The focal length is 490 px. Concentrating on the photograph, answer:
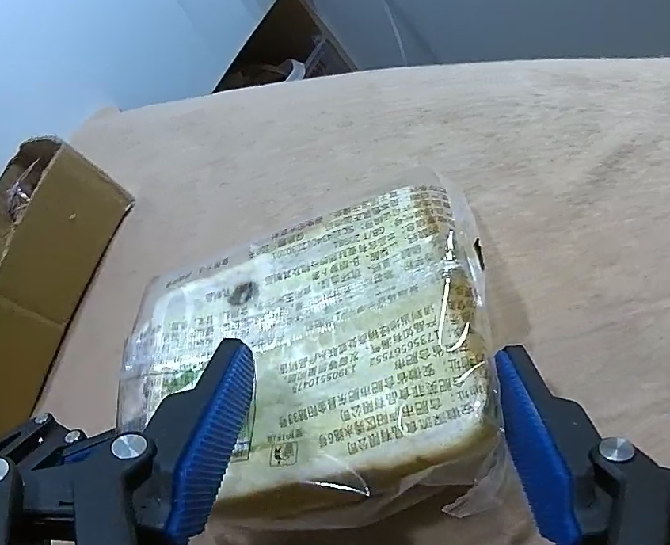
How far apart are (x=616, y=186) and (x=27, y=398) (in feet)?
1.13

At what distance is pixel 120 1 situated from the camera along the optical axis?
47.5 cm

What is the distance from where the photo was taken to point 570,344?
0.425ft

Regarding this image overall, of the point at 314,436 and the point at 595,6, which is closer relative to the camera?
the point at 314,436

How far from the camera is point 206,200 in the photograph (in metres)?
0.26

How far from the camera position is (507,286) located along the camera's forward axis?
0.15m

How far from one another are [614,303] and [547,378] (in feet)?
0.10

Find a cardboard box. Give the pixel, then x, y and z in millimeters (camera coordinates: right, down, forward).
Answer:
(7, 290), at (-199, 15, 247)

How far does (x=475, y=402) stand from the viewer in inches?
4.07

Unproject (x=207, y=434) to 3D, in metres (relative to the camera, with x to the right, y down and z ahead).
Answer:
(-0.025, 0.032, 0.091)

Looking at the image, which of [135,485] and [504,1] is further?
[504,1]

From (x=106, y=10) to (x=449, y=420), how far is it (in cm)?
57.5

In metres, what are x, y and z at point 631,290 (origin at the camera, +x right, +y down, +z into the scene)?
(0.087, 0.007, 0.125)

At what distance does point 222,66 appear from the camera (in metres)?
0.61

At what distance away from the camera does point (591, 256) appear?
13.6 centimetres

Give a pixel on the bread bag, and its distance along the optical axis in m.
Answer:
[331,314], 0.133 m

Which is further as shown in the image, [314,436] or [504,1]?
[504,1]

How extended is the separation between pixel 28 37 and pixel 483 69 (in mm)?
481

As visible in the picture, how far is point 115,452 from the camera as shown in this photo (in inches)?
3.05
